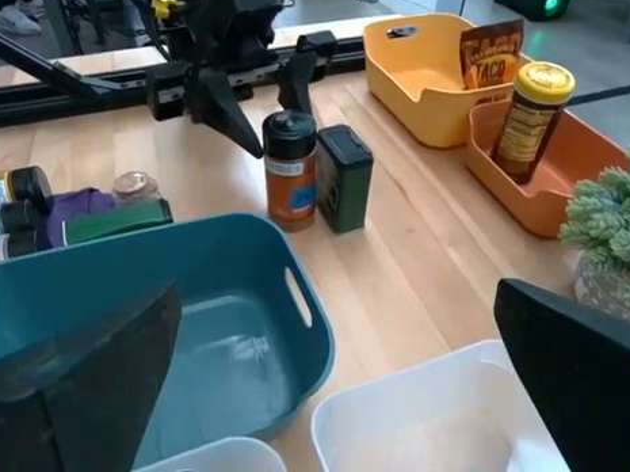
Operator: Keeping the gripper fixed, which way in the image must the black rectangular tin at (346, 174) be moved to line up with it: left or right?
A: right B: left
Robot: B
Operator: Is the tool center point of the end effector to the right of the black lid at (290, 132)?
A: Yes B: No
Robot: A
